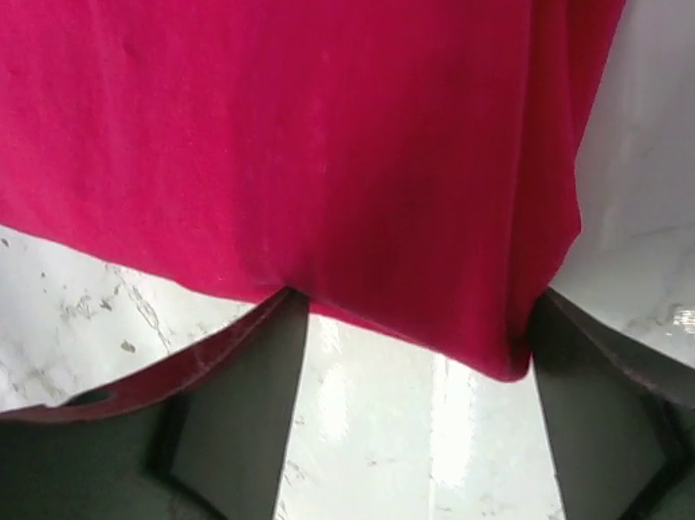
Q: how far in front of the tool tip is the red cloth at 325,98, along the approach
A: Approx. 3 centimetres.
Q: Find the left/right offset of the red cloth at 325,98 relative to the tips of the gripper.
A: For the red cloth at 325,98: 2 centimetres to the left.
